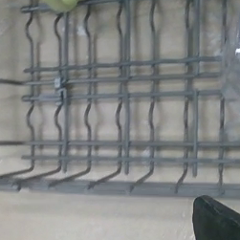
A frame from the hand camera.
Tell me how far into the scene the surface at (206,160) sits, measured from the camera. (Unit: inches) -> 12.7
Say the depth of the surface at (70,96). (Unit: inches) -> 14.0
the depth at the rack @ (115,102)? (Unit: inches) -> 13.7
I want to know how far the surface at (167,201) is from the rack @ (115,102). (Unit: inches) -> 4.0
